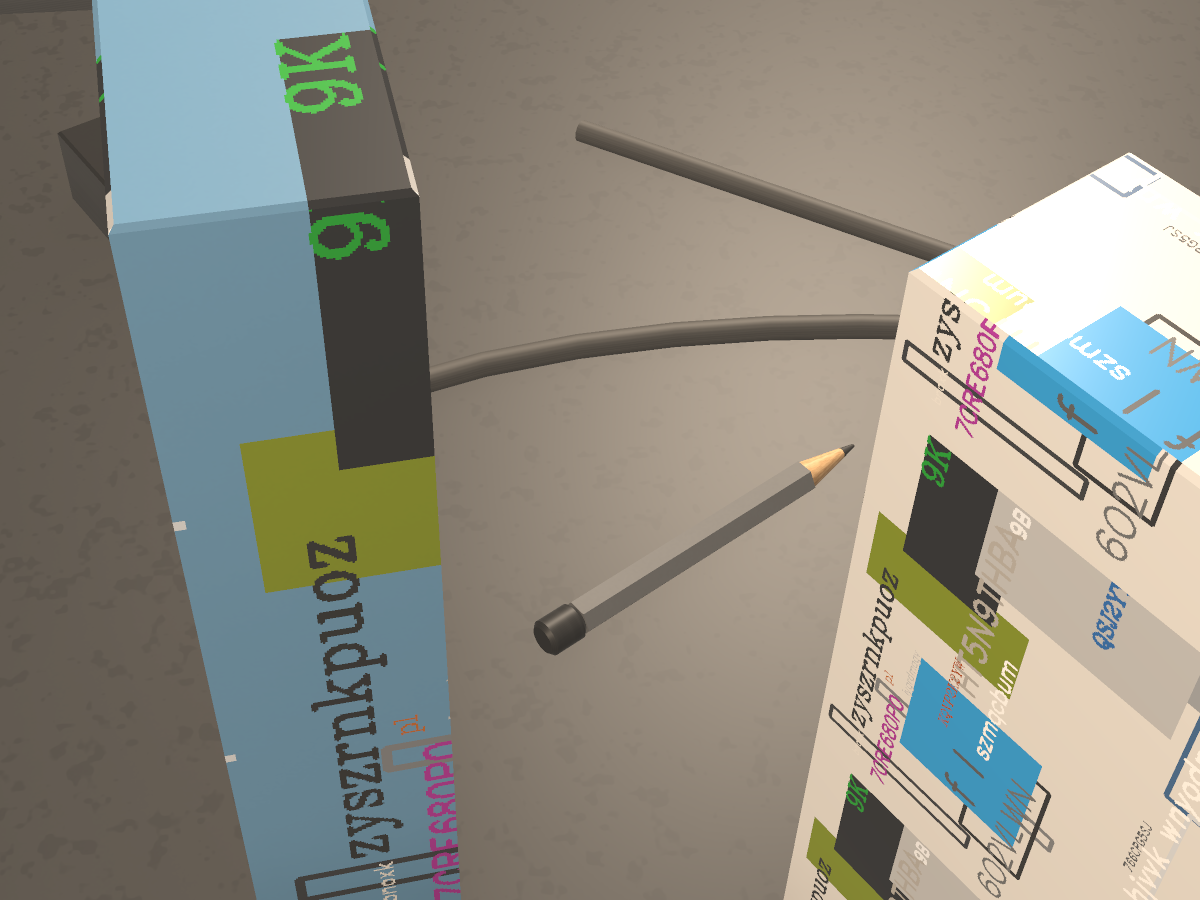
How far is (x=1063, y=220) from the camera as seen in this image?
0.226m

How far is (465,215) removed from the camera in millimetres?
485

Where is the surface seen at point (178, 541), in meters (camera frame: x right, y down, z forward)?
(-0.059, 0.013, 0.249)

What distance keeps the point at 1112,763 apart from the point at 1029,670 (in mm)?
16

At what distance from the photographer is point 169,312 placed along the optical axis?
220mm

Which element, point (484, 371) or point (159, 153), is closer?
point (159, 153)

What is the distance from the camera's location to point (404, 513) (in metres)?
0.256

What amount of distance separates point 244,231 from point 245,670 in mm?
86

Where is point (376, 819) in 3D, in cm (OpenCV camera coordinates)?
(-3.9, 6.5, 31.1)

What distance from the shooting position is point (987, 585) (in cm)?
23.5

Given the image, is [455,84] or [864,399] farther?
[455,84]

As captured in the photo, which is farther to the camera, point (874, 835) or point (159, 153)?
point (874, 835)

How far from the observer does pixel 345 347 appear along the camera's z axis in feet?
0.756

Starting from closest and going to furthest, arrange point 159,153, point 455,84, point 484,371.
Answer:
point 159,153 → point 484,371 → point 455,84

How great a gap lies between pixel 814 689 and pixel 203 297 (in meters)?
0.198

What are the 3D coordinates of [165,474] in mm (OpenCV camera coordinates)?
(-59, 3, 239)

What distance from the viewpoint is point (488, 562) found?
0.400m

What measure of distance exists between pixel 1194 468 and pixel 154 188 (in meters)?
0.126

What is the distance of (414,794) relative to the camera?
30.8 cm

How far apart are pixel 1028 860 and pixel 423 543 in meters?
0.099

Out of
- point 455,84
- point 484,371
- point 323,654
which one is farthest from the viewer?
point 455,84

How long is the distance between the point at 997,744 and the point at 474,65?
338mm

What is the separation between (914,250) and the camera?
474 millimetres
